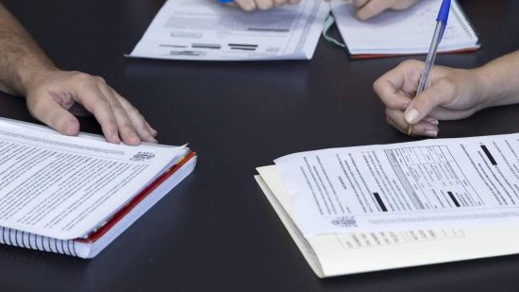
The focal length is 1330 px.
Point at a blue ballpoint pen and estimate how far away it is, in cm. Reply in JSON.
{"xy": [435, 43], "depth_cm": 133.0}
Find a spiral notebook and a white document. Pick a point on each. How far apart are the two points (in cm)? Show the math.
Spiral notebook: pixel (403, 29), depth ≈ 155.4 cm
White document: pixel (232, 30), depth ≈ 155.0 cm
Gap across the image ≈ 20.0 cm
Depth gap = 155.4 - 155.0 = 0.4 cm
Distance = √(gap across the image² + depth gap²) = √(20.0² + 0.4²) = 20.0 cm
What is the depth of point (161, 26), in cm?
155.7
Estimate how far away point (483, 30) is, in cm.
155.9
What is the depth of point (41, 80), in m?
1.350
